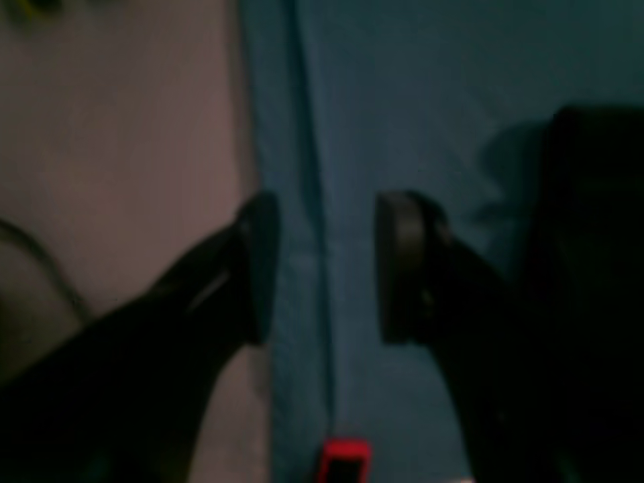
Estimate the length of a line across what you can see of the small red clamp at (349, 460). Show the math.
True size ≈ 3.0 cm
Opposite edges: (319, 460), (370, 460)
Apparent size = 370 - 319 = 51 px
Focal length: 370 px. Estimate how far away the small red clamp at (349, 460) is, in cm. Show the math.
Distance = focal length * true size / apparent size = 370 * 3.0 / 51 = 21.8 cm
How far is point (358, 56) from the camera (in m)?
0.173
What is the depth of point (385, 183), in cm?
18.7
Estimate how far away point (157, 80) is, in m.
0.166
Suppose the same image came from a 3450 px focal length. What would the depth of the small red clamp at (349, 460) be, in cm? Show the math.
Distance = focal length * true size / apparent size = 3450 * 3.0 / 51 = 202.9 cm
